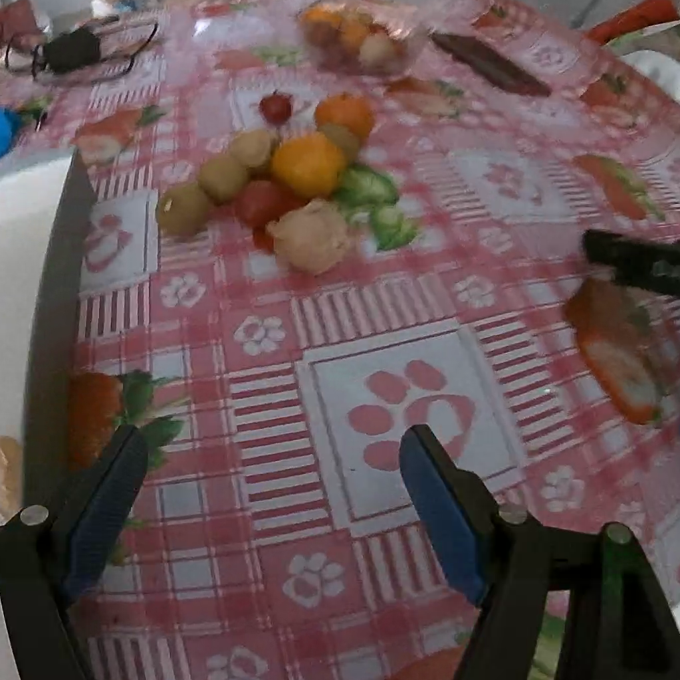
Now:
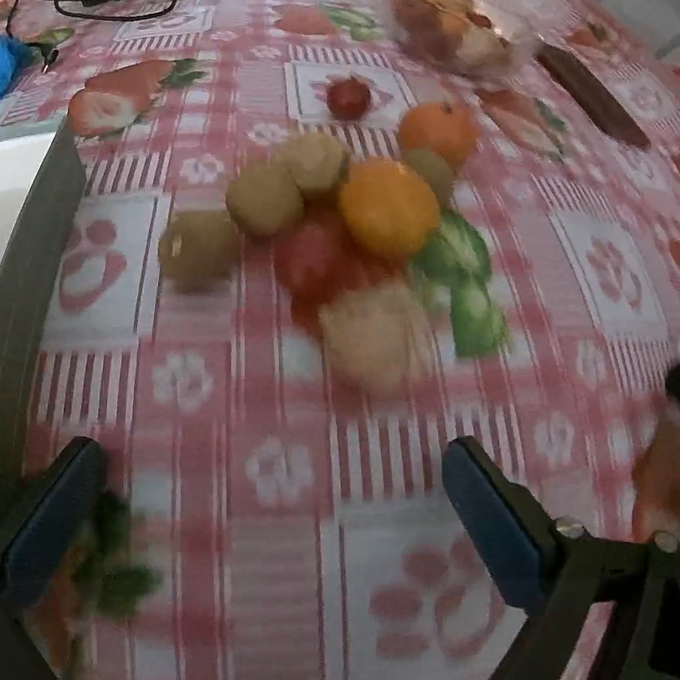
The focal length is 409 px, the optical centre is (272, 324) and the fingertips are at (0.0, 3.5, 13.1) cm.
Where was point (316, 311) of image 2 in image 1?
[265, 227]
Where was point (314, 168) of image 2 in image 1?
[253, 152]
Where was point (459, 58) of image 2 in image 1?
[362, 61]
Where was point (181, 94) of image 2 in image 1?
[152, 128]
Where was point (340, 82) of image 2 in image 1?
[267, 98]
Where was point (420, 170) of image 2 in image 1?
[329, 136]
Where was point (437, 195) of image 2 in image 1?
[345, 153]
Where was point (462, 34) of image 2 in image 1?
[362, 41]
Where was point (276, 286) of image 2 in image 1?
[239, 227]
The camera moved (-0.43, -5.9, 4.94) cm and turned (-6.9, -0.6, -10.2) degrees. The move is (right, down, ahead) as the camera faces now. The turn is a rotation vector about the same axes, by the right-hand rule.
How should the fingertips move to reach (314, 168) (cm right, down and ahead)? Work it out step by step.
In image 1: (253, 152)
Lens distortion: too large to triangulate
Depth ≈ 14.2 cm
Right of the camera ≈ 1.6 cm
Down from the camera ≈ -5.7 cm
Offset = (right, down, depth) - fingertips = (1.6, -5.7, 14.2) - (0.0, 3.5, 13.1) = (1.6, -9.2, 1.1) cm
Between the fingers? no
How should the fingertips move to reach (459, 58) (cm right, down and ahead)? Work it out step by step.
In image 1: (362, 61)
Lens distortion: too large to triangulate
Depth ≈ 21.1 cm
Right of the camera ≈ 12.6 cm
Down from the camera ≈ -18.0 cm
Offset = (right, down, depth) - fingertips = (12.6, -18.0, 21.1) - (0.0, 3.5, 13.1) = (12.6, -21.5, 8.0) cm
Between the fingers? no
